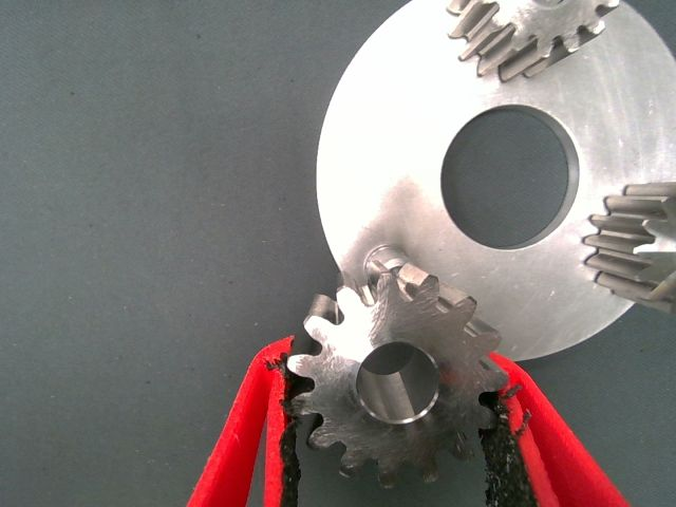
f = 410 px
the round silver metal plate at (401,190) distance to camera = 14.6 cm
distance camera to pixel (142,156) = 14.9 cm
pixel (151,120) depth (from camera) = 14.7 cm
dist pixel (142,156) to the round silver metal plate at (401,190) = 9.5 cm
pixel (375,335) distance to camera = 7.6 cm
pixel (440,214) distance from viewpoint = 14.9 cm
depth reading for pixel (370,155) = 14.4 cm
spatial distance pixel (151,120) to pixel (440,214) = 10.9 cm
